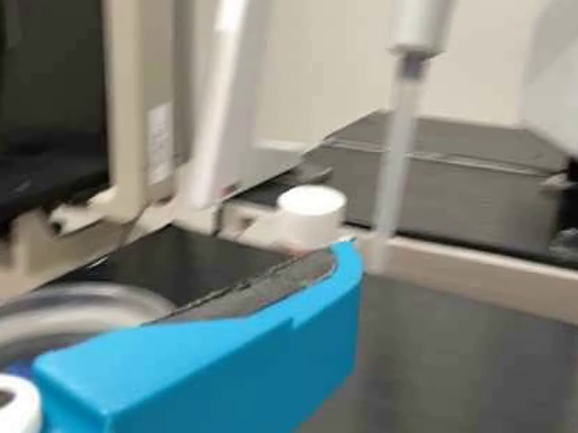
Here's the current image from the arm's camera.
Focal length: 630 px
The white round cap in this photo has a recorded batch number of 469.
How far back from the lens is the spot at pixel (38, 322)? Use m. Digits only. 0.321
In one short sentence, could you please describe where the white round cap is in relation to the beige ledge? The white round cap is next to the beige ledge that runs along the back of the black surface.
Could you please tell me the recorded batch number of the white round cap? Batch number 469.
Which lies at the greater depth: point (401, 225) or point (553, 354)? point (401, 225)
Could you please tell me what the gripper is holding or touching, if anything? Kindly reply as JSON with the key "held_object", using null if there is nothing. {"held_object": null}
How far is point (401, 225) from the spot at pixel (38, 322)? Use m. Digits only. 0.255
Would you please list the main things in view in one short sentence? In view are a blue gripper finger with a dark grey pad, a white round cap, a translucent vertical tube, black surfaces and beige equipment panels.
